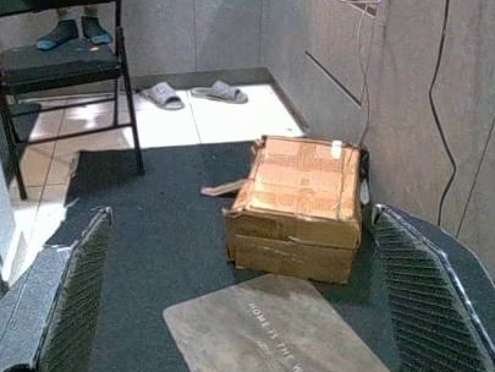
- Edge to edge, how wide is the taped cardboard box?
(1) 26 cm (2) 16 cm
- 1
